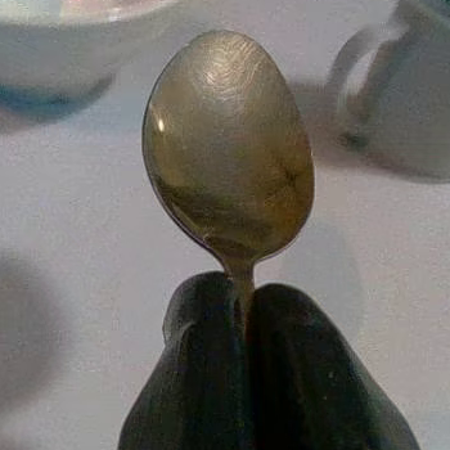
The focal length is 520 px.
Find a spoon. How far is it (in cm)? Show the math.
Location: (230, 152)
Edges: (164, 67), (297, 232)
Span in pixels = √((297 − 164)² + (232 − 67)²) = 212 px
True span ≈ 4.9 cm
Depth = focal length × true span / span in pixels = 520 × 4.9 / 212 = 12.0 cm
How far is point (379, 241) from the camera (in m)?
0.235
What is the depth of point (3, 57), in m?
0.209
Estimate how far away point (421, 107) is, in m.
0.244
